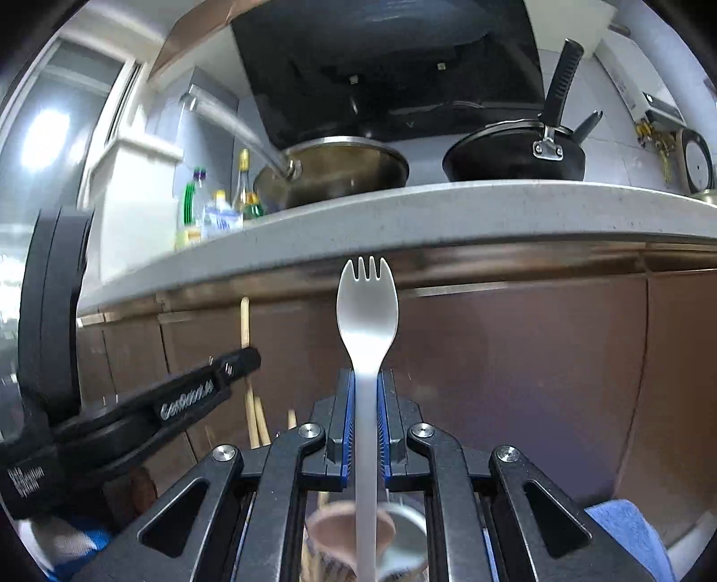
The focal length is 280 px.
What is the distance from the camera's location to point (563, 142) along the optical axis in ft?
0.99

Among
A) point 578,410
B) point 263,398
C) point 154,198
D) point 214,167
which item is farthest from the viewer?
point 214,167

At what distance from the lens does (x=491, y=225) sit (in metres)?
0.18

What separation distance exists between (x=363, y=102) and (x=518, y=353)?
767 millimetres

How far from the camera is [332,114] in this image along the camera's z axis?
66.4 cm

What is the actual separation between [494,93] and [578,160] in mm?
413

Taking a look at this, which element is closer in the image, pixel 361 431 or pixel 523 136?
pixel 361 431

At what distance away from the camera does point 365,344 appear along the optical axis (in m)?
0.12

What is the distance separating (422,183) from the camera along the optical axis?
0.73 metres

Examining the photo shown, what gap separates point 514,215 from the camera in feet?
0.58

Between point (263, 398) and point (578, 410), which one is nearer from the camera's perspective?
point (578, 410)

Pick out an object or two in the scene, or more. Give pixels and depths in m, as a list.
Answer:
- countertop (403, 211): 0.197 m

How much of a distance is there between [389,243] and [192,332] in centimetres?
24.0

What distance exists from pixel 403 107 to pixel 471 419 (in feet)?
2.59

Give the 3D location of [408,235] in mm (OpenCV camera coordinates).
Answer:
(32, -52, 199)

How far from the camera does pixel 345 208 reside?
208mm

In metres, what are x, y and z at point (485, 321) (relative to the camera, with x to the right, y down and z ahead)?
(0.092, 0.012, 0.198)

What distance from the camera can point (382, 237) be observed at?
0.669 ft
